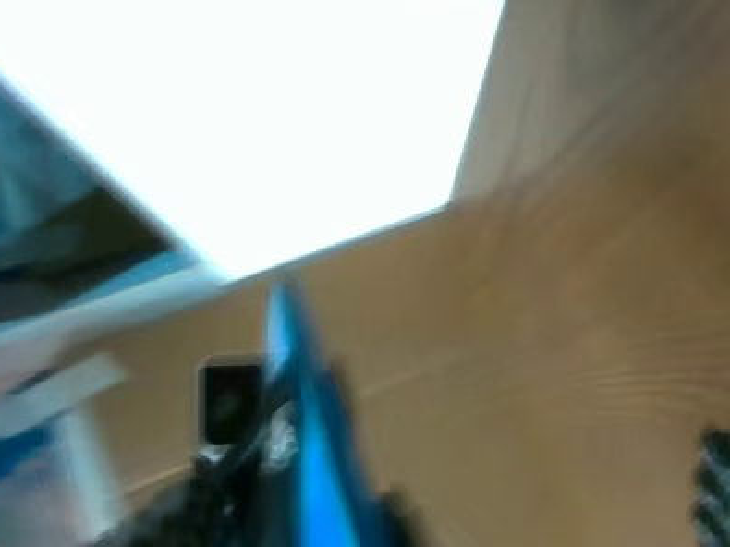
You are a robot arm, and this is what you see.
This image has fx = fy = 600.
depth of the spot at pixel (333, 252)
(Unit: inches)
36.3 in.
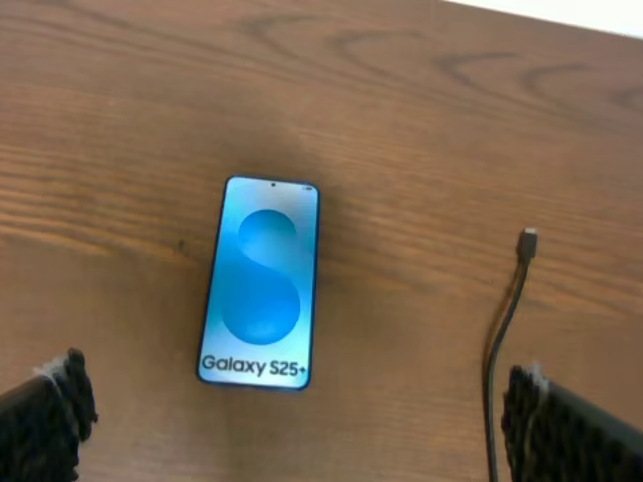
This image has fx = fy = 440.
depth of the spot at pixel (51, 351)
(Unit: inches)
10.7 in.
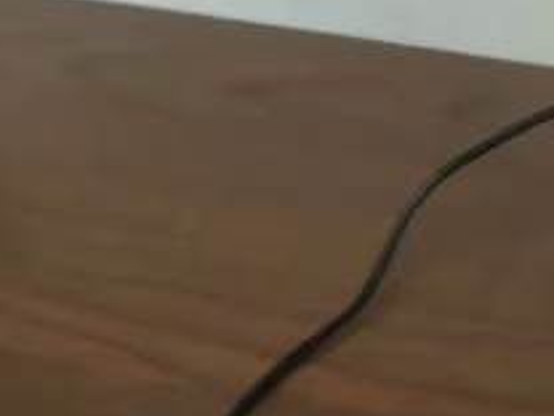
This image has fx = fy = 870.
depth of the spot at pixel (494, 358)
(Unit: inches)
13.5 in.
